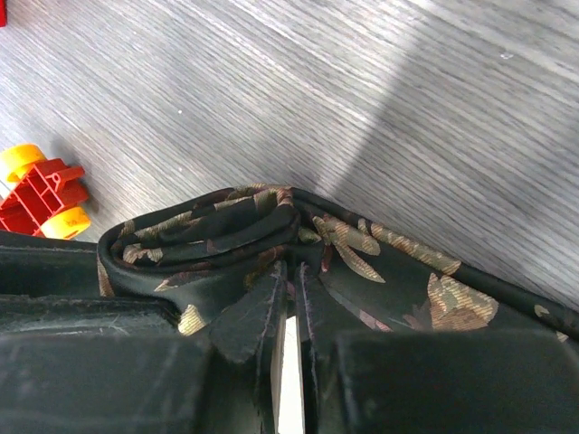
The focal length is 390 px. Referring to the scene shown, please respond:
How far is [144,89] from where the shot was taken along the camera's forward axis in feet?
0.594

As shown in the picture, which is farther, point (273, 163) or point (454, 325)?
point (273, 163)

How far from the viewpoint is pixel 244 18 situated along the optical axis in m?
0.132

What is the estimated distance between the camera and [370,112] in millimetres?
121

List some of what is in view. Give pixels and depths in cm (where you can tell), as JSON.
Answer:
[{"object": "roll", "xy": [190, 237], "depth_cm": 13.0}, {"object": "tie", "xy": [398, 280]}]

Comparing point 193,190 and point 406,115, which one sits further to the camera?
point 193,190

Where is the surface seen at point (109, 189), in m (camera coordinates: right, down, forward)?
(-0.112, -0.017, 0.245)

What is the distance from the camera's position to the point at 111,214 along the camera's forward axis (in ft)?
0.847

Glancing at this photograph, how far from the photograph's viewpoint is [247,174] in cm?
16.6

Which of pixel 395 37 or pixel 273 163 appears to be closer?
pixel 395 37

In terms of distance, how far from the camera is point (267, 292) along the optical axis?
0.349ft

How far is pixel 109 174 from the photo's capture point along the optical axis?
9.32 inches

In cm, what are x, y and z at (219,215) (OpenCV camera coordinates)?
(-2.4, 0.0, 13.6)

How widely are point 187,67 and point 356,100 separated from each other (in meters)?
0.075

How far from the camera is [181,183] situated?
19.6 centimetres

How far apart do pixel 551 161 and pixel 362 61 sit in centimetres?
5.8

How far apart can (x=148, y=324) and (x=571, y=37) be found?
129 mm

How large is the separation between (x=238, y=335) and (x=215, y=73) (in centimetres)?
11.0
